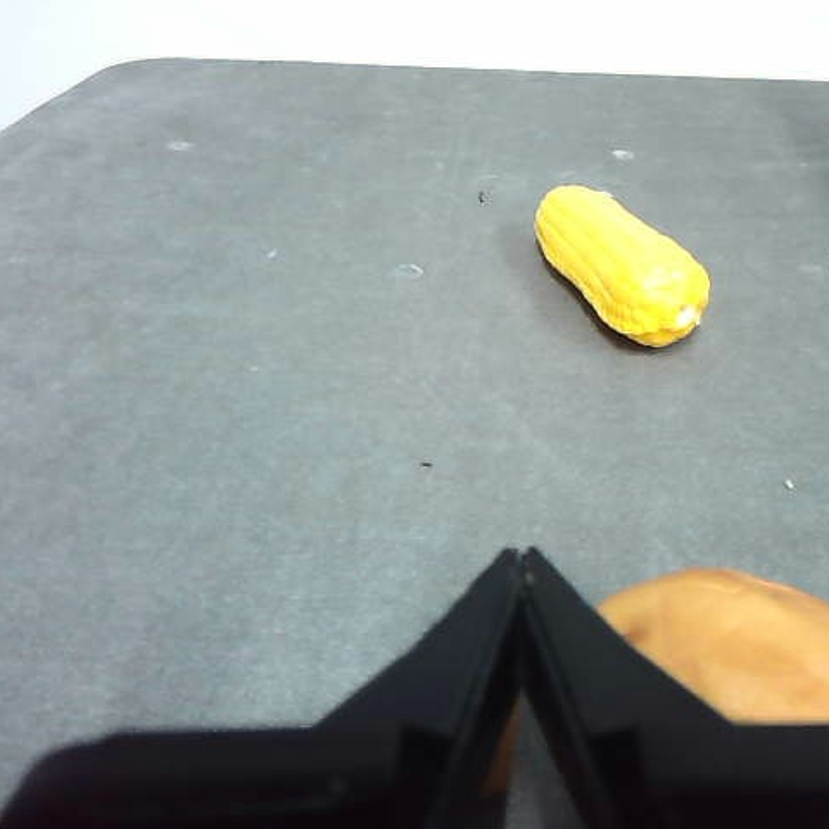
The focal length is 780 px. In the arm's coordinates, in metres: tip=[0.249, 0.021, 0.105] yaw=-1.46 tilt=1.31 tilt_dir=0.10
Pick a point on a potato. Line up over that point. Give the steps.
Potato: pixel (765, 648)
Going straight down, the gripper lands: below the image
Offset right in the image ≈ 0.043 m
Offset up in the image ≈ 0.006 m
Image right, in the arm's axes = (cos(yaw), sin(yaw)) = (cos(-1.46), sin(-1.46)) = (0.111, -0.994)
Image up, in the arm's axes = (-sin(yaw), cos(yaw)) = (0.994, 0.111)
Move = offset right × image right + offset up × image up = 0.043 × (0.111, -0.994) + 0.006 × (0.994, 0.111) = (0.011, -0.042) m
Goal = tip + move = (0.249, 0.021) + (0.011, -0.042) = (0.260, -0.021) m
Length of the move = √(0.011² + (-0.042)²) = 0.043 m
Lined up before the move (within 0.02 m)? 0.043 ≥ 0.02, so no
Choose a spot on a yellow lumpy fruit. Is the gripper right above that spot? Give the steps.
Yellow lumpy fruit: pixel (626, 263)
Going straight down, the gripper lands: below the image
Offset right in the image ≈ 0.046 m
Offset up in the image ≈ 0.233 m
Image right, in the arm's axes = (cos(yaw), sin(yaw)) = (cos(-1.46), sin(-1.46)) = (0.111, -0.994)
Image up, in the arm's axes = (-sin(yaw), cos(yaw)) = (0.994, 0.111)
Move = offset right × image right + offset up × image up = 0.046 × (0.111, -0.994) + 0.233 × (0.994, 0.111) = (0.237, -0.020) m
Goal = tip + move = (0.249, 0.021) + (0.237, -0.020) = (0.486, 0.001) m
Length of the move = √(0.237² + (-0.020)²) = 0.238 m
Lined up (within 0.02 m)? 0.238 ≥ 0.02, so no
